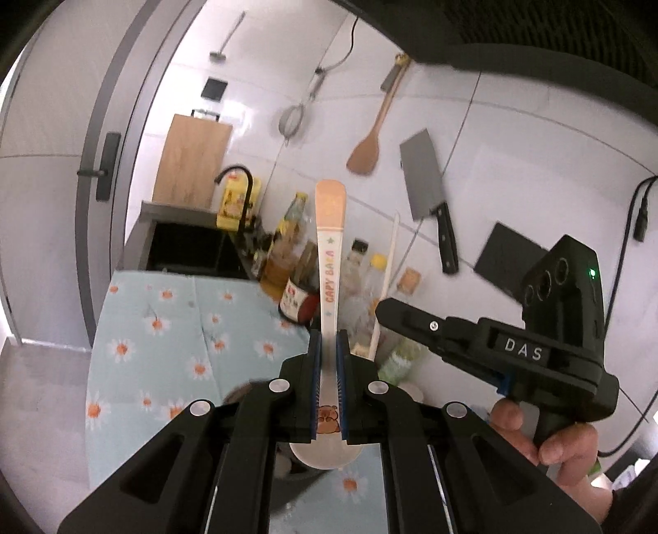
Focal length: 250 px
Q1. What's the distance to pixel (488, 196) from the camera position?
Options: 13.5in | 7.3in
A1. 13.5in

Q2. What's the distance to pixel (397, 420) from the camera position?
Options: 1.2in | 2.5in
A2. 2.5in

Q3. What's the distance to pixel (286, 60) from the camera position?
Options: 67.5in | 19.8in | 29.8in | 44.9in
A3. 29.8in

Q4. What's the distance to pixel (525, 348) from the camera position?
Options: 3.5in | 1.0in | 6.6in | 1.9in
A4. 3.5in

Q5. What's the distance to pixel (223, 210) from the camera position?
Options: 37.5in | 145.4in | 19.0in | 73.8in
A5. 37.5in

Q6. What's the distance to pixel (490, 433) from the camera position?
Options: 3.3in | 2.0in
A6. 2.0in

